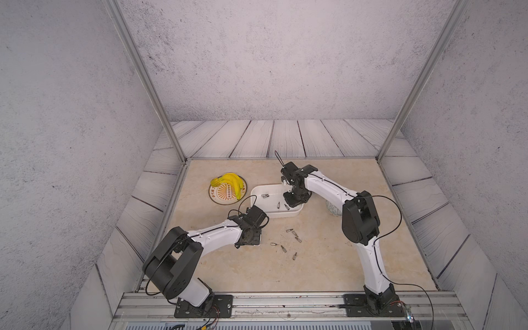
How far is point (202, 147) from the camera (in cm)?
121.0
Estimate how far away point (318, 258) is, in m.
0.861
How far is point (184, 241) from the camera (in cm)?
49.1
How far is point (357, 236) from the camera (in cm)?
56.6
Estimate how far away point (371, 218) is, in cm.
59.1
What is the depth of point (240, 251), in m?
0.883
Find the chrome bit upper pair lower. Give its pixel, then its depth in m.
(299, 240), 0.903 m
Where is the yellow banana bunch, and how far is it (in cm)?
(237, 183), 103.3 cm
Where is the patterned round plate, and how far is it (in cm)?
(224, 194), 106.4 cm
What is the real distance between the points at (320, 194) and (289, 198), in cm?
22.6
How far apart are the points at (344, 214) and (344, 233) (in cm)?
8.5
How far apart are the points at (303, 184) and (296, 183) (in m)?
0.029
